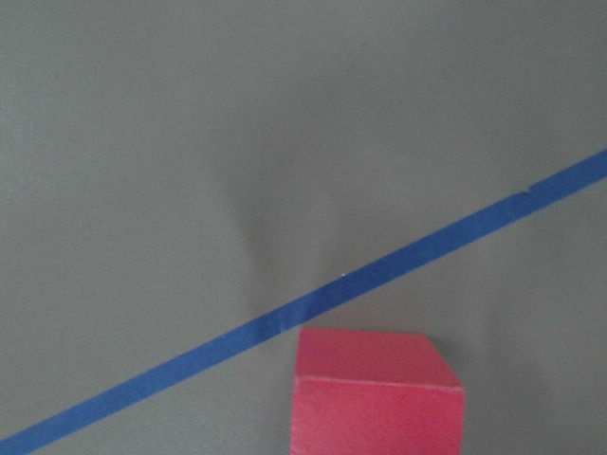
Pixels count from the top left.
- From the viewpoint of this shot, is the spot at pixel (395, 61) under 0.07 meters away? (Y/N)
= N.
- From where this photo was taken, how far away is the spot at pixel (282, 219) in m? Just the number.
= 0.175
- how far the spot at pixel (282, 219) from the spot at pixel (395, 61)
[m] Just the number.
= 0.075
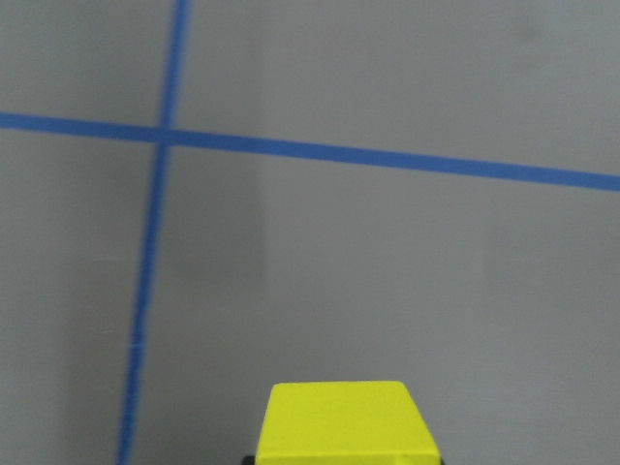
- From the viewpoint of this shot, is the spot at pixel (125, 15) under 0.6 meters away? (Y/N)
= Y.
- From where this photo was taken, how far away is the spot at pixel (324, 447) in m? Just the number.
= 0.125
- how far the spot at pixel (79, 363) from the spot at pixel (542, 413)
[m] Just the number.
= 0.315
